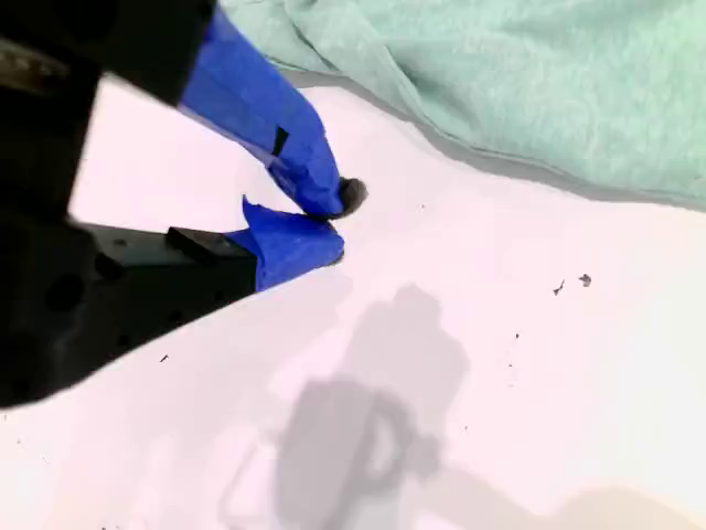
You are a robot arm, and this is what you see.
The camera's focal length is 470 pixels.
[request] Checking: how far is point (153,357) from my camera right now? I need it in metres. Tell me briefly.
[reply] Close to 0.217 meters.
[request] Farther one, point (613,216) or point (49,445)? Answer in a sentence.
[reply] The more distant is point (49,445).
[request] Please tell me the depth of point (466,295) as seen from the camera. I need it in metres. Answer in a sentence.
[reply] I'd estimate 0.167 meters.
